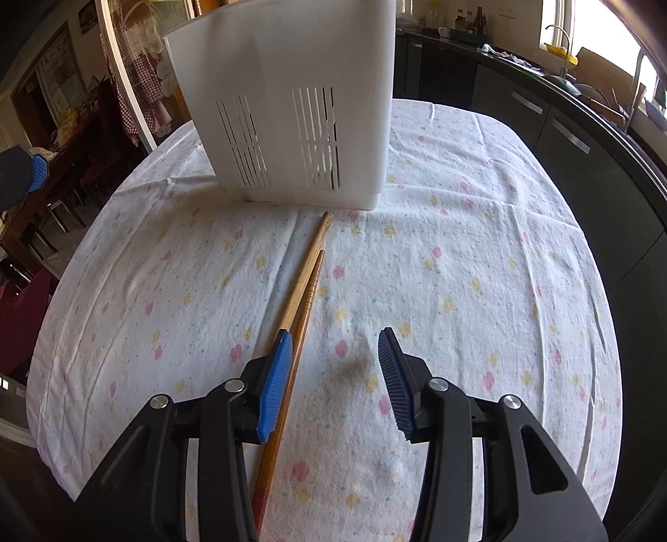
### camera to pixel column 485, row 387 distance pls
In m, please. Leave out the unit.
0.114

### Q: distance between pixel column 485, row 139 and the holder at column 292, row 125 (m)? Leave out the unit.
0.274

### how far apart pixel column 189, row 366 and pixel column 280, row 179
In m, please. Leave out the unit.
0.142

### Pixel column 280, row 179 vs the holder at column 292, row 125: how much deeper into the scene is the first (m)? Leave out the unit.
0.042

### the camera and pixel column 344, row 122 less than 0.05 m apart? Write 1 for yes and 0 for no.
0

